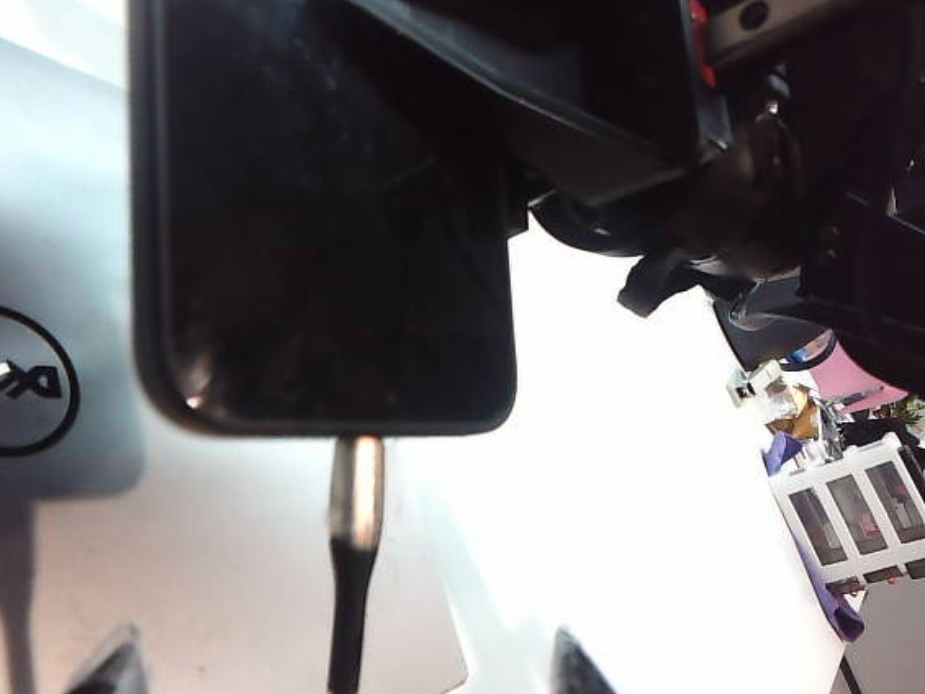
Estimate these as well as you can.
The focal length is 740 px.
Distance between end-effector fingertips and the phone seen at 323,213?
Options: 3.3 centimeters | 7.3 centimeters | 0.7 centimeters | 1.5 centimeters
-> 7.3 centimeters
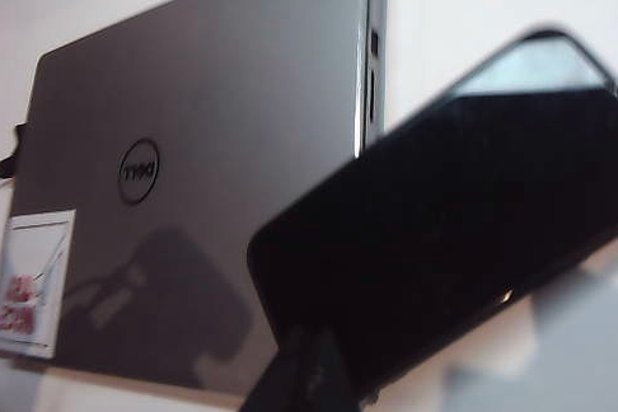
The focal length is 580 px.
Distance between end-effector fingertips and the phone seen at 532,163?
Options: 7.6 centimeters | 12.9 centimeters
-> 12.9 centimeters
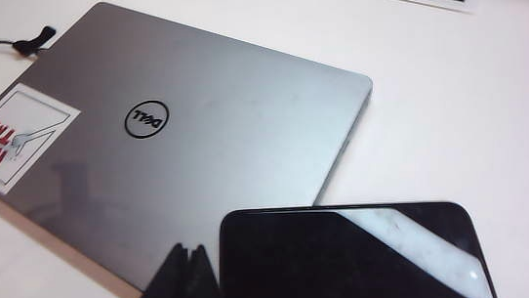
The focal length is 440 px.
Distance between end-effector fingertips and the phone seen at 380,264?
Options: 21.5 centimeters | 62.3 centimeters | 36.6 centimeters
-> 21.5 centimeters
